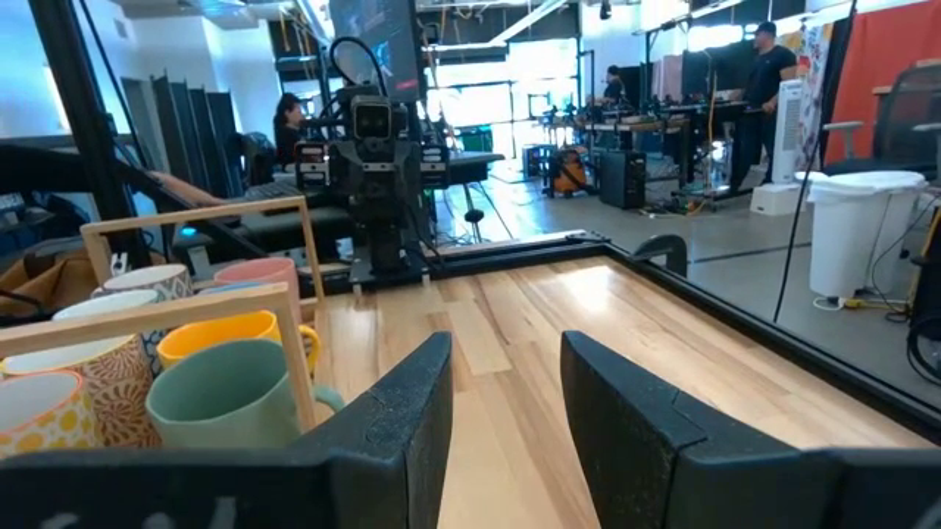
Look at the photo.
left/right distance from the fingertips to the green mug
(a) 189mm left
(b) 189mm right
(a)
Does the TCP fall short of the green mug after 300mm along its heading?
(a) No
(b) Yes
(a)
